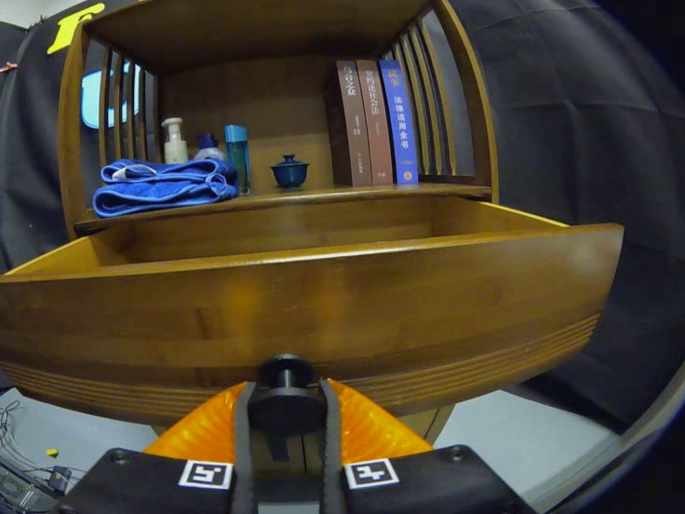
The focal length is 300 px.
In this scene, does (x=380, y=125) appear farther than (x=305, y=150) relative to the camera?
No

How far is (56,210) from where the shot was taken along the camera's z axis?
2.459 feet

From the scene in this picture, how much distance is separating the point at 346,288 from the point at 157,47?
627 mm

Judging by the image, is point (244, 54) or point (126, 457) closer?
point (126, 457)

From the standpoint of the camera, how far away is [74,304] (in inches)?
4.62

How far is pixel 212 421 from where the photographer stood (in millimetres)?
92

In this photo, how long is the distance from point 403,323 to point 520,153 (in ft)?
3.064

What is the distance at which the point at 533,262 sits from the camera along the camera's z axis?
6.31 inches

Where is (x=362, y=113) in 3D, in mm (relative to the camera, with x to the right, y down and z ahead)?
(44, -283, 474)

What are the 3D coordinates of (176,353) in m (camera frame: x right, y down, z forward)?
(-0.085, 0.059, 0.136)

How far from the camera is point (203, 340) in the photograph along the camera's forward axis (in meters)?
0.137

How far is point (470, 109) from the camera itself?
34.5cm

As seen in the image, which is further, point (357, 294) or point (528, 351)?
point (528, 351)

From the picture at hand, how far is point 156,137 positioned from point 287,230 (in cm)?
43.4

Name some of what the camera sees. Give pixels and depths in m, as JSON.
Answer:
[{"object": "folded blue towel", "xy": [163, 185], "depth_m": 0.310}, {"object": "round dark knob", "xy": [286, 397], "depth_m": 0.112}, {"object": "small blue lidded cup", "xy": [290, 171], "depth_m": 0.530}, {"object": "wooden drawer", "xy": [293, 304], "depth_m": 0.140}, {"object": "teal bottle", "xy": [237, 156], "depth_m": 0.486}, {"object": "white pump bottle", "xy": [174, 142], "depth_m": 0.459}]

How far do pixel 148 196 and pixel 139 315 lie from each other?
0.247m

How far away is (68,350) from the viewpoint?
0.123 meters

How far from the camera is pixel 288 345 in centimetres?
14.5
